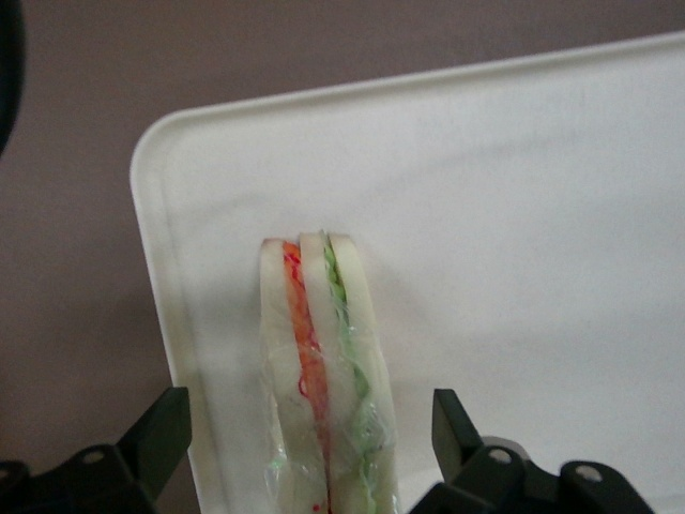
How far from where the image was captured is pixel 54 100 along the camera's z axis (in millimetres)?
214

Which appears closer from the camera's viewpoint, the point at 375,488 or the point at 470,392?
the point at 375,488

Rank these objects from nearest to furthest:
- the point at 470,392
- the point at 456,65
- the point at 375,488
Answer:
1. the point at 375,488
2. the point at 456,65
3. the point at 470,392

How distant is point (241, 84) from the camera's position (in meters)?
0.21

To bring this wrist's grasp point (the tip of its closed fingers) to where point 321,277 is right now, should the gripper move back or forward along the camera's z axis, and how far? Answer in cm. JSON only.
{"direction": "forward", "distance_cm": 3.1}

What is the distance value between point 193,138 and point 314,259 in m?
0.09

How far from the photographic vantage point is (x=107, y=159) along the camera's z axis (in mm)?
217

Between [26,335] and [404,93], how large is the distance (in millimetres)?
244

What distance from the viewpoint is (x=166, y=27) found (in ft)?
0.68

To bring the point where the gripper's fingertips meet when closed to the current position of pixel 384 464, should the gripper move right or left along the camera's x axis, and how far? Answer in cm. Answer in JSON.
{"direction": "right", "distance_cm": 2.8}

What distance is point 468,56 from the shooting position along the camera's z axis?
8.13 inches

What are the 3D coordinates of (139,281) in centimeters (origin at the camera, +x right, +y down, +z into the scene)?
(-11.2, 1.0, 22.5)

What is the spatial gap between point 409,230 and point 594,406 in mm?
142

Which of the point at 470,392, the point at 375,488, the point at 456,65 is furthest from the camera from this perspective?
the point at 470,392

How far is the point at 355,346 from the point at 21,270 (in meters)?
0.19

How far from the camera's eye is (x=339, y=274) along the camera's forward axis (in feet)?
0.66

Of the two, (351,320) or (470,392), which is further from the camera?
(470,392)

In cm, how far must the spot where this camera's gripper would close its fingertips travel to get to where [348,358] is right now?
2.0

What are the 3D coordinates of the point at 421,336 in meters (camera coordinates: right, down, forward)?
(0.041, 0.040, 0.223)

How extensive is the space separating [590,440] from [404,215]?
0.16m

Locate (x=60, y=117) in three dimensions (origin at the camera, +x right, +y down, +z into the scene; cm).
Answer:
(-14.8, -7.6, 21.5)

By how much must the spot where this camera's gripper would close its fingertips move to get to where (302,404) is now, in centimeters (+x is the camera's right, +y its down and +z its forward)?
(-0.5, 0.4, 0.1)

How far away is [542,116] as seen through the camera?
20.8 centimetres

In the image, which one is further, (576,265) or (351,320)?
(576,265)

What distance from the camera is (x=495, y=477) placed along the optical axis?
3.84 inches

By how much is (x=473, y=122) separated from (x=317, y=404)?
0.507 ft

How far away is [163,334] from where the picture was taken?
0.22 m
